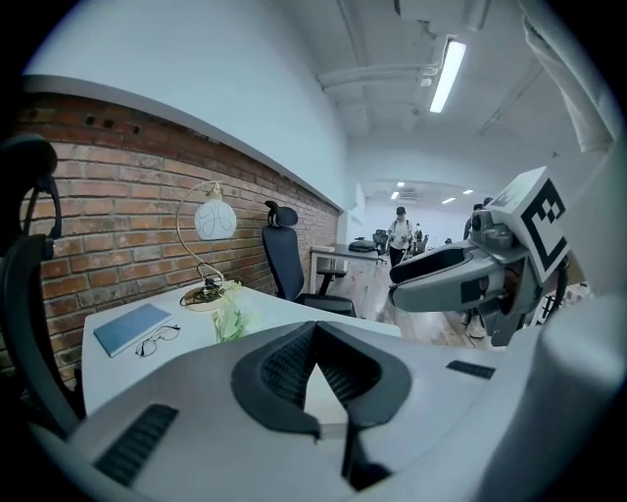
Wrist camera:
Checking pixel (424, 211) against pixel (334, 315), the farther from the camera turns out to be pixel (424, 211).
From the viewpoint of this photo, pixel (380, 208) is 201in away.
Depth comparison of pixel (453, 277) and pixel (275, 236): the farther is pixel (275, 236).
The camera sees pixel (220, 251) at a depth of 28in.
Along the camera's viewing axis, pixel (449, 308) is 4in out.
